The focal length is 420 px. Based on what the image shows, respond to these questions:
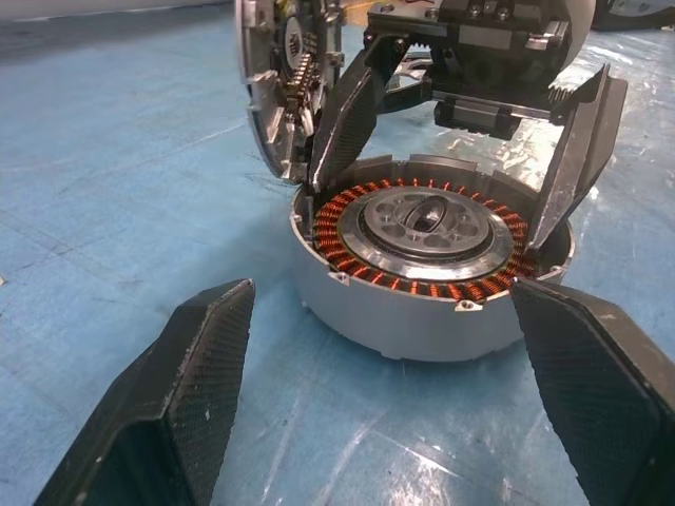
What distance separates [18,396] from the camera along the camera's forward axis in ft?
0.38

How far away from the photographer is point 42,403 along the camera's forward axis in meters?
0.12

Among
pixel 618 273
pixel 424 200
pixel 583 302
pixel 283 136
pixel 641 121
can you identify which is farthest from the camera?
pixel 641 121

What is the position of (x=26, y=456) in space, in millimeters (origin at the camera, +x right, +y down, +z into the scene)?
(-79, 51, 104)

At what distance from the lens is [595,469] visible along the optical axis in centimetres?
7.0

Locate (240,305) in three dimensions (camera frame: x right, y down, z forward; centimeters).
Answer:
(-2.2, 1.1, 9.4)

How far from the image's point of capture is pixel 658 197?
251 mm

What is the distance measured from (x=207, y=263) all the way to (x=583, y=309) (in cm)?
13.3

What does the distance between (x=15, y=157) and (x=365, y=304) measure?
23.6 cm

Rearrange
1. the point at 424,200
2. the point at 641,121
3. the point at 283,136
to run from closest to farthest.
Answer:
the point at 283,136 → the point at 424,200 → the point at 641,121

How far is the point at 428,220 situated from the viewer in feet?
0.48

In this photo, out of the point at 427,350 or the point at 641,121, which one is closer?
the point at 427,350

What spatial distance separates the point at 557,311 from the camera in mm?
82

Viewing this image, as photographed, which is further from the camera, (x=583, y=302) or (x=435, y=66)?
(x=435, y=66)

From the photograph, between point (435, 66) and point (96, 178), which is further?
point (96, 178)

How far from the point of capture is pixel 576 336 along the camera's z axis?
0.07 meters

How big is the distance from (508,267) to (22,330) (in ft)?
0.53

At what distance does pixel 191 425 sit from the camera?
65mm

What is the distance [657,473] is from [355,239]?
0.10m

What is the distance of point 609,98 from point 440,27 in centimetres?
6.2

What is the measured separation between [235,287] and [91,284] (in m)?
0.09

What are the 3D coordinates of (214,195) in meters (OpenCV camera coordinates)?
(-0.063, -0.030, 0.208)

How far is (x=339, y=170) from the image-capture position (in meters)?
0.16
